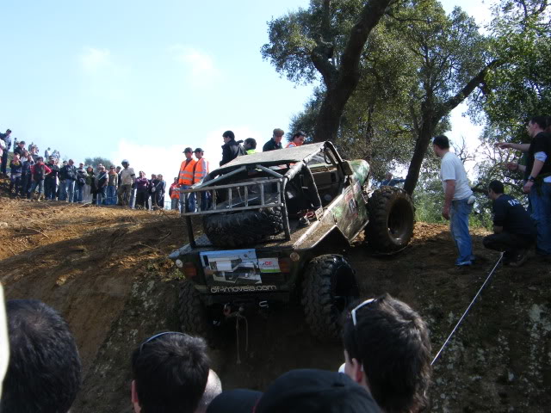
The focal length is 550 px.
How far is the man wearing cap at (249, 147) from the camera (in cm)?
1088.3
